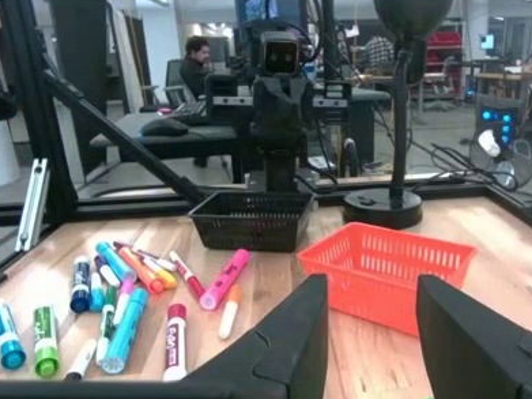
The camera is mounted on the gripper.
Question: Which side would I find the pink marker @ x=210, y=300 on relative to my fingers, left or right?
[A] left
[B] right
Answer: A

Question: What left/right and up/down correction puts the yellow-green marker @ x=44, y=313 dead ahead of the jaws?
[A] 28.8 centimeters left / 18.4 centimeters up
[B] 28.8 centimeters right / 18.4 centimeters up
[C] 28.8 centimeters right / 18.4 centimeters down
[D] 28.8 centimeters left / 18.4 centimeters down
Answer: D

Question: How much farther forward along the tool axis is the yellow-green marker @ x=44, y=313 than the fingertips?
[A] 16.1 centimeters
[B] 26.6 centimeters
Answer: B

